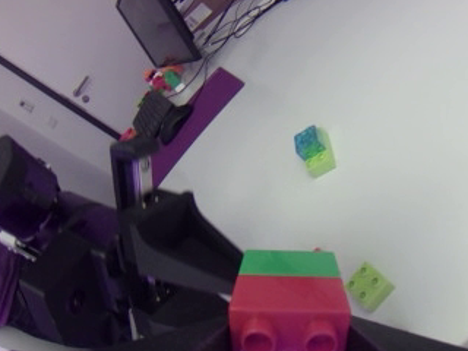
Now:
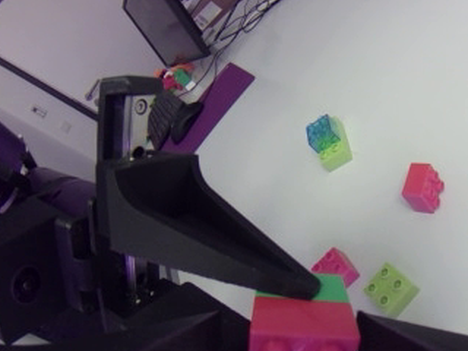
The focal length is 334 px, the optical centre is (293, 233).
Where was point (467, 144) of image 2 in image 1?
[442, 156]
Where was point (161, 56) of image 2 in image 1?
[151, 56]
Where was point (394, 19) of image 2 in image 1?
[380, 34]
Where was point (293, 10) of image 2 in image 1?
[283, 18]
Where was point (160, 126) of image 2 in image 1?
[149, 127]
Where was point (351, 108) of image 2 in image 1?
[336, 119]
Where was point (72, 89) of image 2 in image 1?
[60, 85]
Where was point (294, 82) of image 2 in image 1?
[283, 90]
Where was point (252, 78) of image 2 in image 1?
[241, 84]
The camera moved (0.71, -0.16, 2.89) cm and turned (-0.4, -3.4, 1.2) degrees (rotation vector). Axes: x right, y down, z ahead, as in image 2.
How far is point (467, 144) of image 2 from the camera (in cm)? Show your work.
In image 1: (442, 156)
Lens distortion: too large to triangulate
Depth ~ 26.7 cm
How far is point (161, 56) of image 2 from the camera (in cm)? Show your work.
In image 1: (151, 56)
Lens distortion: too large to triangulate
Depth ~ 116.5 cm
